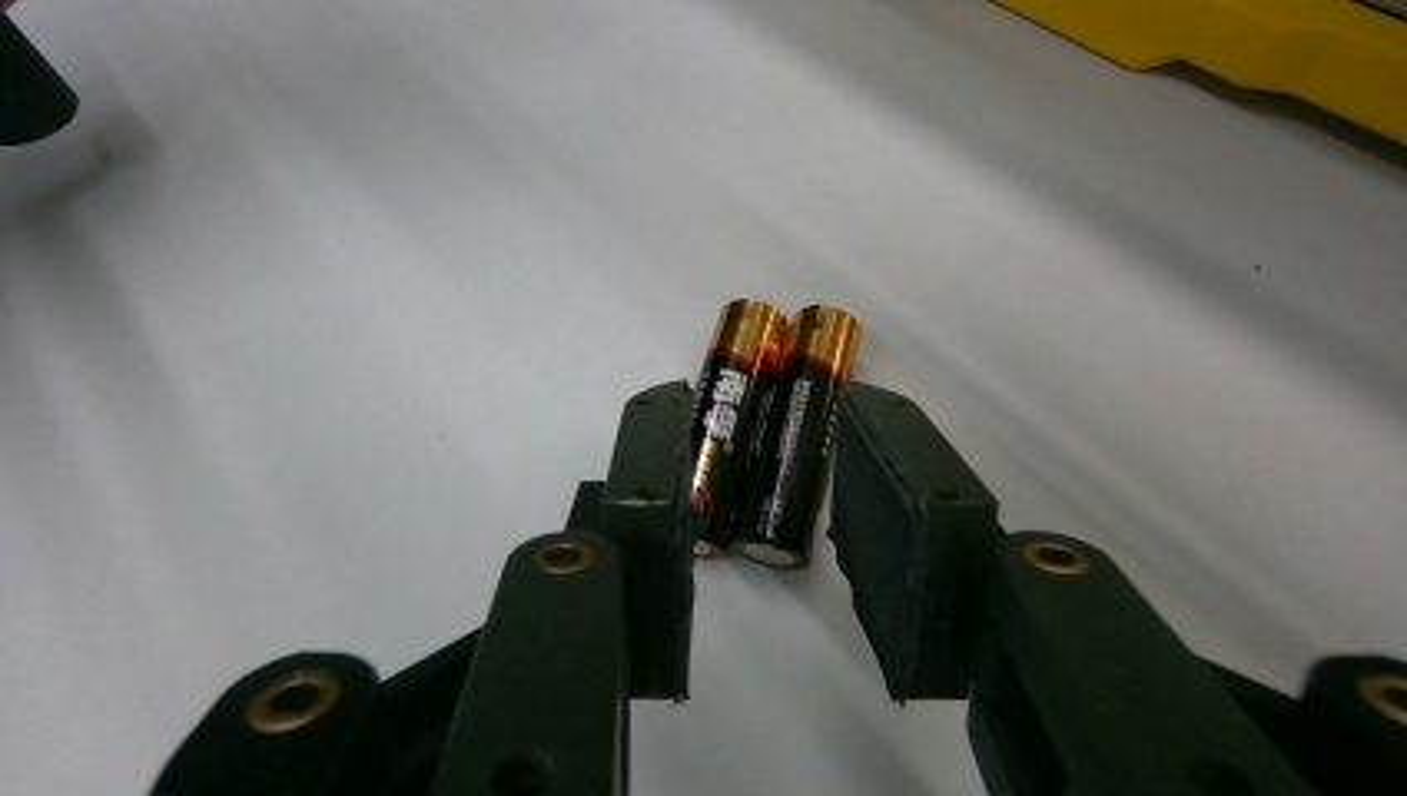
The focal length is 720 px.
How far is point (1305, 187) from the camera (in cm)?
15.6
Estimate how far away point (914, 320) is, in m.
0.15
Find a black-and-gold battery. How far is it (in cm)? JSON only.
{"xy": [741, 373], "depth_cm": 13.3}
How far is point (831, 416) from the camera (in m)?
0.13
